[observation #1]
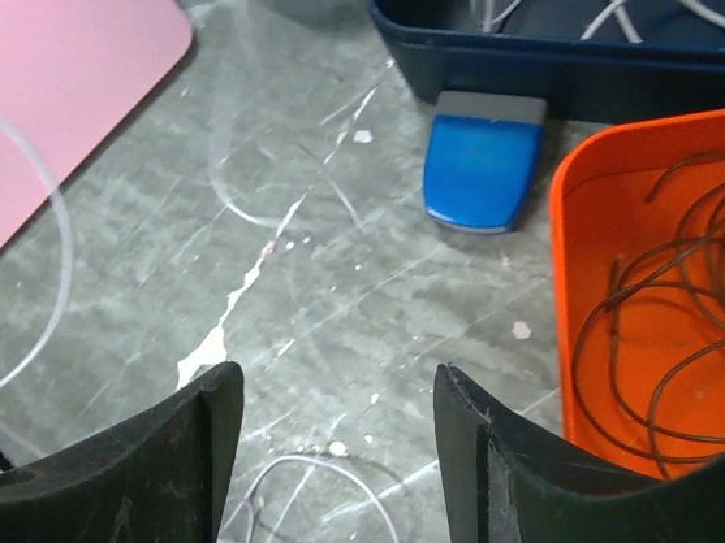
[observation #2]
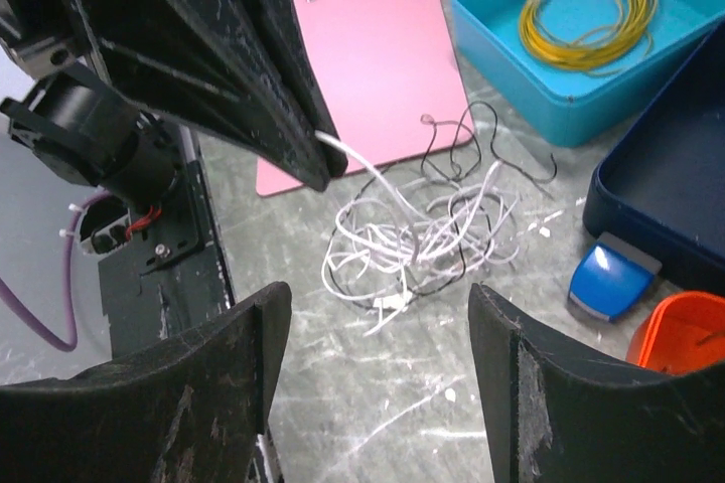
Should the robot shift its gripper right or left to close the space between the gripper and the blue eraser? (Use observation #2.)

right

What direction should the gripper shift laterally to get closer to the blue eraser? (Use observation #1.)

right

